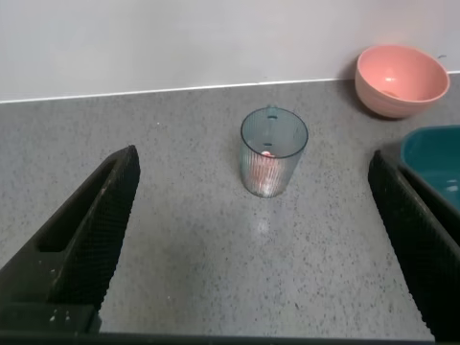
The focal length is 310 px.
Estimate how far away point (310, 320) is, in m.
0.363
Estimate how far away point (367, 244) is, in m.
0.416
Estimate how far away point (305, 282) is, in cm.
38.8
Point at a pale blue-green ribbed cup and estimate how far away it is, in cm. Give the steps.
Position in the image: (273, 128)
Edges: (248, 189), (285, 110)
Size in pixels = sqrt((285 - 248)^2 + (189 - 110)^2) = 87 px
Physical size: about 12.1 cm
Distance = focal length * physical size / size in pixels = 310 * 12.1 / 87 = 43.1 cm
